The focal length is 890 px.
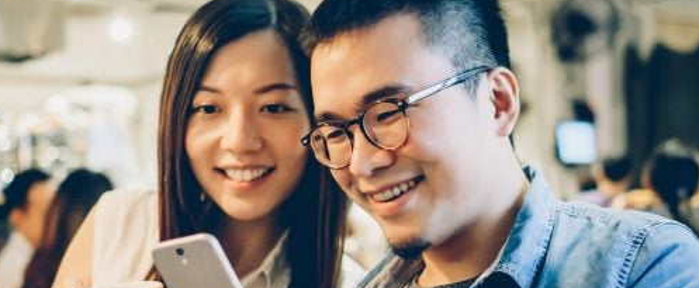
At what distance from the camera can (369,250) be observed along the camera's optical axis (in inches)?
224

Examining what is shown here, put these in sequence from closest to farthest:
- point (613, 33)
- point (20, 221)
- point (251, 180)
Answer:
1. point (251, 180)
2. point (20, 221)
3. point (613, 33)

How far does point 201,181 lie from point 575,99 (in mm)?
8458

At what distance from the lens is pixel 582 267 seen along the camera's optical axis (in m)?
1.10

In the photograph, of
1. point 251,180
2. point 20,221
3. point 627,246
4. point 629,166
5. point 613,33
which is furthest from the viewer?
point 613,33

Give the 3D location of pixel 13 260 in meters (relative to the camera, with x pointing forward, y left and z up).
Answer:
(3.97, 1.52, -0.53)

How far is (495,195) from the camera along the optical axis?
121cm

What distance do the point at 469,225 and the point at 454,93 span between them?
178 millimetres

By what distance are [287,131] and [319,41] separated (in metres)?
0.26

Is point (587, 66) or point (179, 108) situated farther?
point (587, 66)

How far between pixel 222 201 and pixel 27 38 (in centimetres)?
541

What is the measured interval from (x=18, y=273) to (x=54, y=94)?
25.1ft

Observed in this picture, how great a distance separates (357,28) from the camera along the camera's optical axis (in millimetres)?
1176

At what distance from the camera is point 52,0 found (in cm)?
644

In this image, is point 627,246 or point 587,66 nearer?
point 627,246

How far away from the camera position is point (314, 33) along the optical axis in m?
1.25

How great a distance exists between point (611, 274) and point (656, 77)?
28.8 ft

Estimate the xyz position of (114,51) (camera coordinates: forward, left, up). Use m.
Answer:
(10.39, 2.76, 1.09)

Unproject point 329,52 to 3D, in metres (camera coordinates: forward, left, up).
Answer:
(1.19, 0.03, 0.12)

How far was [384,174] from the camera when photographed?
1.15m

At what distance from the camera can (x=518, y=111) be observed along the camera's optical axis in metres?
1.26

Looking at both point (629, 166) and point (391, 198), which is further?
point (629, 166)

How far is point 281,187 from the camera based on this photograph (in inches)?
57.5
